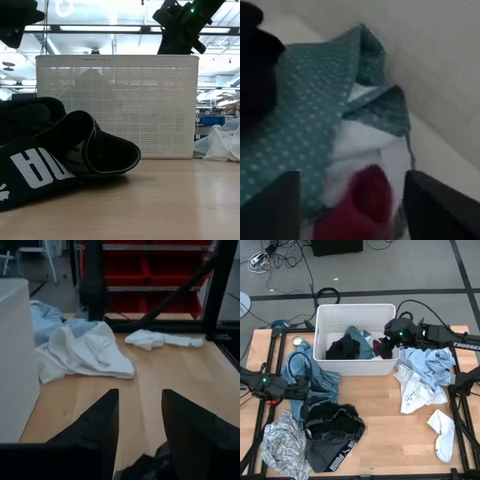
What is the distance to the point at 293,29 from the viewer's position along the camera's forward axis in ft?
1.434

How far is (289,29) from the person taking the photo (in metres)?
0.436

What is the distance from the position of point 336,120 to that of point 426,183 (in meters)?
0.172

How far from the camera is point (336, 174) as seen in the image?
0.259 m

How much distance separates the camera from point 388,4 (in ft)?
1.125

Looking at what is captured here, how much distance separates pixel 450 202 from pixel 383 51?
285mm

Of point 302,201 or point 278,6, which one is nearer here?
point 302,201

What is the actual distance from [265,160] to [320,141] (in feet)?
0.131

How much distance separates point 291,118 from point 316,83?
37 millimetres

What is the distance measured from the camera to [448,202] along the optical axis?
8.4 cm

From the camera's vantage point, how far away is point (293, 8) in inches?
17.24

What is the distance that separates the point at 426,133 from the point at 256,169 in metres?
0.204

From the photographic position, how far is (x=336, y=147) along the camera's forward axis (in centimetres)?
26.4

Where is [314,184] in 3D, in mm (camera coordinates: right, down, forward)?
(-31, 43, 248)

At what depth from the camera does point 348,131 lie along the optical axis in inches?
10.63

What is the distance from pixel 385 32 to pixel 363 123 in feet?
0.409

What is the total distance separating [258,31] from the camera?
24.6cm

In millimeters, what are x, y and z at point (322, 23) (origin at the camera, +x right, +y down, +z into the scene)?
(-44, -110, 423)

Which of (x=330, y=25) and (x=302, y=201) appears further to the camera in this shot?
(x=330, y=25)

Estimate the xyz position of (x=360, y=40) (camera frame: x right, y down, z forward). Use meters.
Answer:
(-0.001, -0.069, 0.330)
